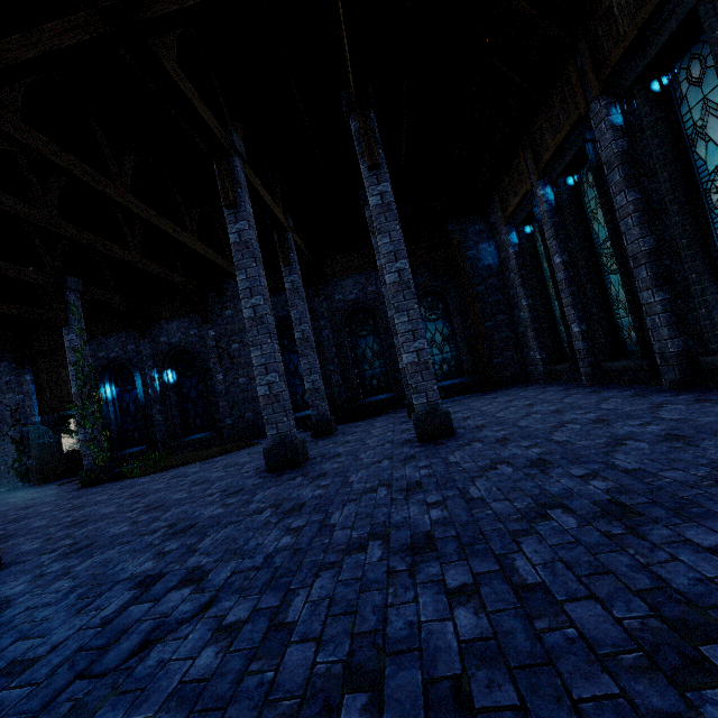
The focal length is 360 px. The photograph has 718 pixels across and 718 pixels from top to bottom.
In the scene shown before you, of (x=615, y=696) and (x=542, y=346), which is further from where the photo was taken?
(x=542, y=346)

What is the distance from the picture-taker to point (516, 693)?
1448 mm

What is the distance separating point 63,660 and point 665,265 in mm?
9426

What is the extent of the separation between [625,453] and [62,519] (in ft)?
31.1

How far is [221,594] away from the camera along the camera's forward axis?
2.84 metres

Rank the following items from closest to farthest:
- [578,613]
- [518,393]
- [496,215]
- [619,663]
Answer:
1. [619,663]
2. [578,613]
3. [518,393]
4. [496,215]

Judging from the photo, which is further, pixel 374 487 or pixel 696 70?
pixel 696 70

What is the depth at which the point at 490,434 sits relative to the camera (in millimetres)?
6273

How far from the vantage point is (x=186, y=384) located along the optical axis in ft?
52.7

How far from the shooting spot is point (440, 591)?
221 centimetres

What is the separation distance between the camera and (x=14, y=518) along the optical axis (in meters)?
8.38

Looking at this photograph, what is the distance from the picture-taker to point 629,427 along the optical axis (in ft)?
15.9

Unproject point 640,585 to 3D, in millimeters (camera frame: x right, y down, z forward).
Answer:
(1488, 1197, 1900)

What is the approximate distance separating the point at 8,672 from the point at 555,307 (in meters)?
13.2

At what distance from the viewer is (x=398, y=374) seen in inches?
579

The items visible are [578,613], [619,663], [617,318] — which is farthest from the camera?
[617,318]

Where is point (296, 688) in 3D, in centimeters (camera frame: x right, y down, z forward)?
(-30, 157, 172)

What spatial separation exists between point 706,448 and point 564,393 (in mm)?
5933

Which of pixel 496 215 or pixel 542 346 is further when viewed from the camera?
pixel 496 215

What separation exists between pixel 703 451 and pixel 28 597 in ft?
22.2

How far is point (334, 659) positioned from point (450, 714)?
66 cm

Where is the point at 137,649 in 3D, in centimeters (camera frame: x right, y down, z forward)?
(-146, 191, 236)

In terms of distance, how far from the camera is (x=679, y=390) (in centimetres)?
648
